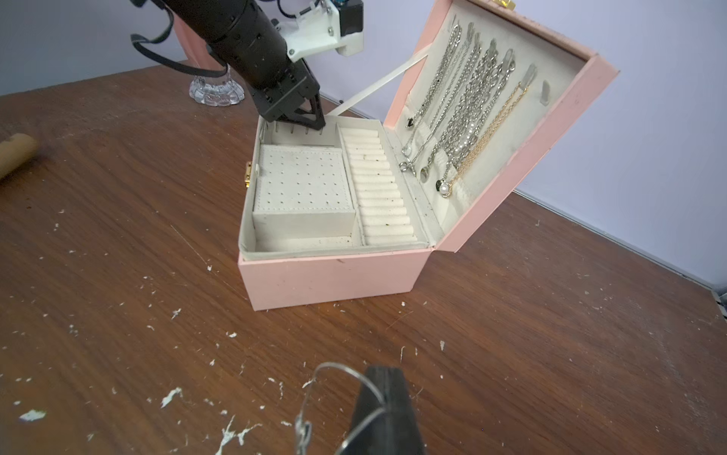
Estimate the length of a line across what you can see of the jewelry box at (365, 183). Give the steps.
Physical size ~ 28.9 cm
Edge pixels: (239, 268), (576, 43)
Apparent size = sqrt((576 - 239)**2 + (268 - 43)**2) = 405 px
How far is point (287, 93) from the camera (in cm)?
27.3
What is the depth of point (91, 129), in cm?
39.2
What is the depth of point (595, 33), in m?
0.363
